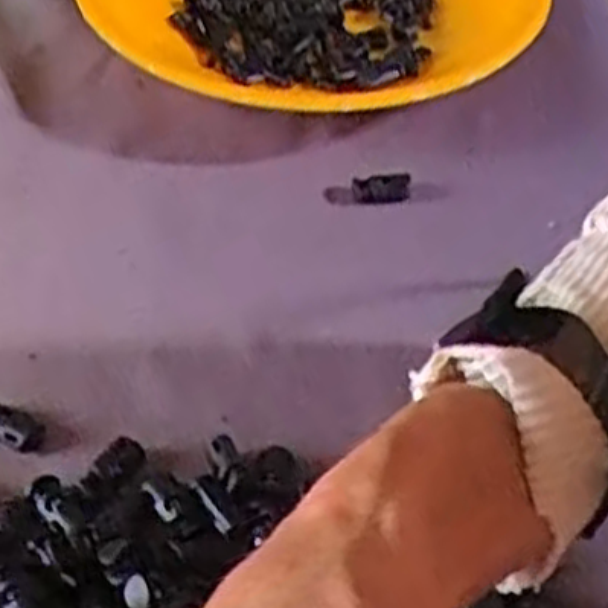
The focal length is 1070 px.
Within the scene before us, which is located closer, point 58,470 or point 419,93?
point 58,470

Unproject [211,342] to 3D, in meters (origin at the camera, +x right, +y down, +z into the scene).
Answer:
(-0.038, 0.016, 0.446)

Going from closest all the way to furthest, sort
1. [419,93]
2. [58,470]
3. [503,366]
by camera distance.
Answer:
[503,366], [58,470], [419,93]

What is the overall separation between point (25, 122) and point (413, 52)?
0.21 meters

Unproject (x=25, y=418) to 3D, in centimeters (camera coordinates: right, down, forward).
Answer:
(-10.4, 4.3, 40.9)

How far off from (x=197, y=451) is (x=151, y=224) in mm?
139

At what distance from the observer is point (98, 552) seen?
0.36 meters

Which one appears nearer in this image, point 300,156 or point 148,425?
point 148,425

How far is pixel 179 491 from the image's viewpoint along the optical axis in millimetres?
384

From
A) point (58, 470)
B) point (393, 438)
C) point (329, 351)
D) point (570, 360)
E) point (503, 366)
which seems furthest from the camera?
point (329, 351)

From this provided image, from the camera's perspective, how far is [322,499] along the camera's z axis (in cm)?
20.7

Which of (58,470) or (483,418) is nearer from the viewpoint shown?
(483,418)

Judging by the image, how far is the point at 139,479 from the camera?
1.274 ft

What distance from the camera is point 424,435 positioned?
22.7cm

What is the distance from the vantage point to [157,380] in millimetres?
429

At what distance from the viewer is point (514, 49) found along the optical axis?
538 mm

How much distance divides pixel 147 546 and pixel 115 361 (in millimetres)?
100

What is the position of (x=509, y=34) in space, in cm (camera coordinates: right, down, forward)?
(10.7, -14.0, 55.6)

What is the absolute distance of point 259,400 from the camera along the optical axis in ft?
1.38

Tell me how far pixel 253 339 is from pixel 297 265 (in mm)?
51

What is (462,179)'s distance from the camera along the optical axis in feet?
1.73

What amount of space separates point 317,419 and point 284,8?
11.15 inches

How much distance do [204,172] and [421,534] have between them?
0.35m
